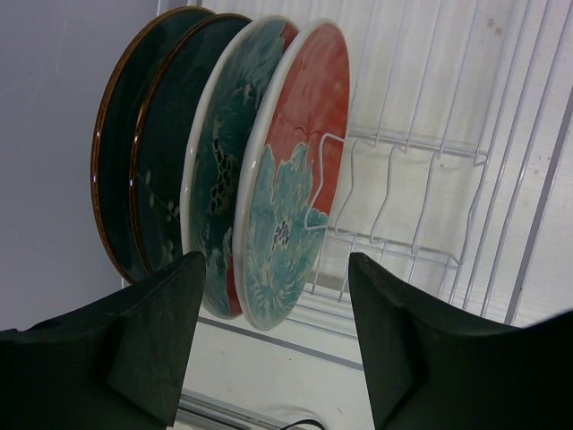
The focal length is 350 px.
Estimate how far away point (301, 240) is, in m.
0.305
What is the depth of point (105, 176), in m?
0.175
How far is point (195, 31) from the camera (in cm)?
19.2
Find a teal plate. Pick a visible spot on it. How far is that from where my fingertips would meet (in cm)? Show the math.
Where the fingertips would meet: pixel (275, 258), depth ≈ 14.9 cm
Teal plate: pixel (174, 94), depth ≈ 18.1 cm
Forward = object depth - fingertip depth = 18.1 - 14.9 = 3.2 cm
Right of the fingertips ≈ -5.4 cm
Down from the fingertips ≈ -8.2 cm
Distance = √(forward² + right² + down²) = √(3.2² + (-5.4)² + (-8.2)²) = 10.3 cm
